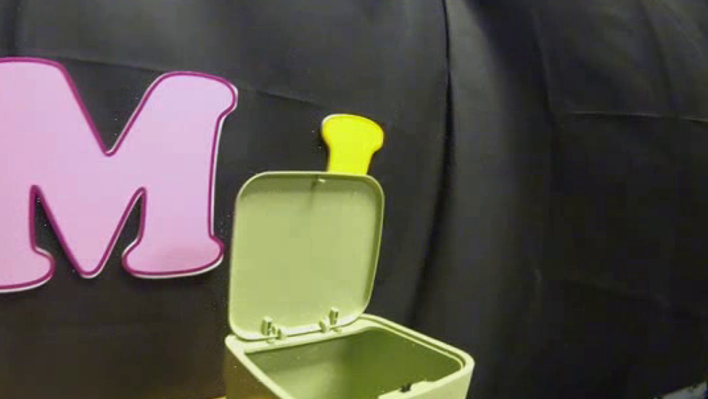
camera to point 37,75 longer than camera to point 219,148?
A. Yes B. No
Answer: B
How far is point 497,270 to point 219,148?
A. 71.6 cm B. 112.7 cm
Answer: A
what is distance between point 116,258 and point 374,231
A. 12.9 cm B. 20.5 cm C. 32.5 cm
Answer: C
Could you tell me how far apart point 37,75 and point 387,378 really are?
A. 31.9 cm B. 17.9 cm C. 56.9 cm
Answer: C
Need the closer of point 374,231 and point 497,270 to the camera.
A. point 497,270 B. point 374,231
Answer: B
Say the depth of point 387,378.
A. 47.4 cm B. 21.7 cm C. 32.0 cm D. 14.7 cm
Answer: A
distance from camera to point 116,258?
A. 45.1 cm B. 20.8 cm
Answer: A
